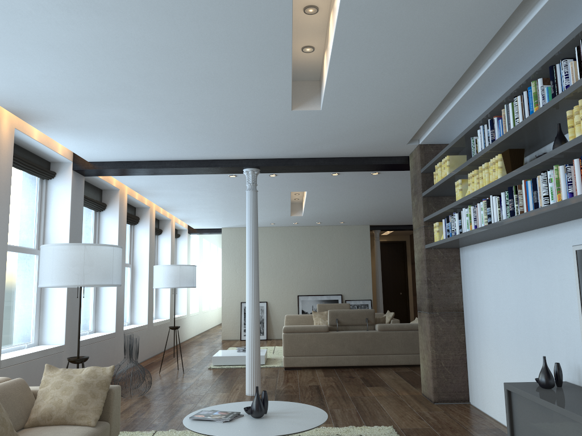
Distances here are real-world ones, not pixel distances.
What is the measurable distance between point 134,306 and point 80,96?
634 cm

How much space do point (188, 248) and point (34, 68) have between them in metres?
10.5

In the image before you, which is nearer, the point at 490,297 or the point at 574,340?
the point at 574,340

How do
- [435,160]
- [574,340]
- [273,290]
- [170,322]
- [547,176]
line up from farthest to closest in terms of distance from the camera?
1. [273,290]
2. [170,322]
3. [435,160]
4. [574,340]
5. [547,176]

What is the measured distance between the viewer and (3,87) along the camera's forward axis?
4.16m

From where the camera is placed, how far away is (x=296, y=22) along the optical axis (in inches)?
150

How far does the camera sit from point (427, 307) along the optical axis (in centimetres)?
580

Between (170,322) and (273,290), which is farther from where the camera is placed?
(273,290)

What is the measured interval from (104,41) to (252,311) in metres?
3.90

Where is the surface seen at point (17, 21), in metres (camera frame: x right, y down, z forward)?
(-1.71, -1.23, 3.15)

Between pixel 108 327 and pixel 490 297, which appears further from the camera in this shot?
pixel 108 327

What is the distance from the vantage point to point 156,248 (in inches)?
468

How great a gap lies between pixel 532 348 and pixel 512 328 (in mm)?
385

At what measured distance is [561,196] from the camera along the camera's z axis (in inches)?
118

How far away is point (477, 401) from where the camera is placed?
541cm

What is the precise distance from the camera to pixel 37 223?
20.8 feet

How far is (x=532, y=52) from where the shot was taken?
371cm

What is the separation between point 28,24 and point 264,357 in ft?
21.9

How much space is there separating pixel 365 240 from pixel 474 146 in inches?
369

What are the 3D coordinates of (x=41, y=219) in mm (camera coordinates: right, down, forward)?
(-3168, 18, 6407)

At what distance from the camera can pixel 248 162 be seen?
6566 millimetres

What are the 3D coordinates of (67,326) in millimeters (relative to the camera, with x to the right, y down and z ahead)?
(-2801, 1363, 6312)

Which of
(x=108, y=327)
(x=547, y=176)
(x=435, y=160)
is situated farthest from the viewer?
(x=108, y=327)
